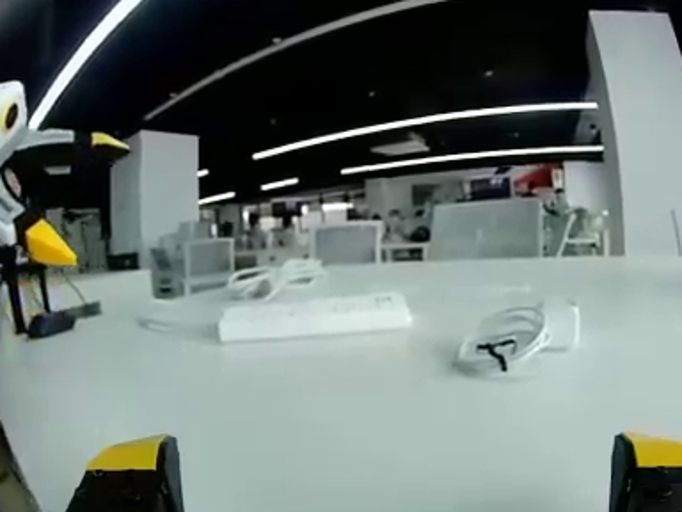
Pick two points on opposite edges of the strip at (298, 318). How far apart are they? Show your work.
True span ≈ 21.5 cm
Opposite edges: (218, 325), (410, 310)
Apparent span = sqrt((410 - 218)^2 + (325 - 310)^2) = 193 px
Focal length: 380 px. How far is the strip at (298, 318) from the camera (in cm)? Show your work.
Distance from the camera = focal length * true span / apparent span = 380 * 21.5 / 193 = 42.3 cm
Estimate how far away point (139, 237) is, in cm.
368.7
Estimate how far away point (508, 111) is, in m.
3.979
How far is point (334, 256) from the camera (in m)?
2.157
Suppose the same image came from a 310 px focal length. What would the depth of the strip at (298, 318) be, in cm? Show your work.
Distance from the camera = focal length * true span / apparent span = 310 * 21.5 / 193 = 34.5 cm
